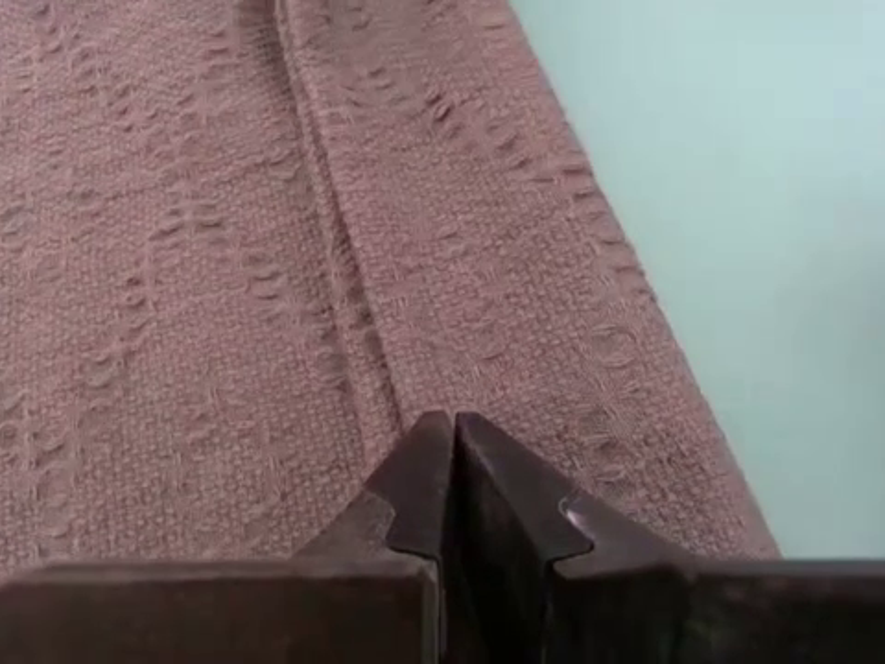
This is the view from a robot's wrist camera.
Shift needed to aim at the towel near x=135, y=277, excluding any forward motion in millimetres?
Adjust 75 millimetres left and 19 millimetres up.
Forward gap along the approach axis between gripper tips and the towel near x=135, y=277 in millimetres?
Roughly 46 millimetres.
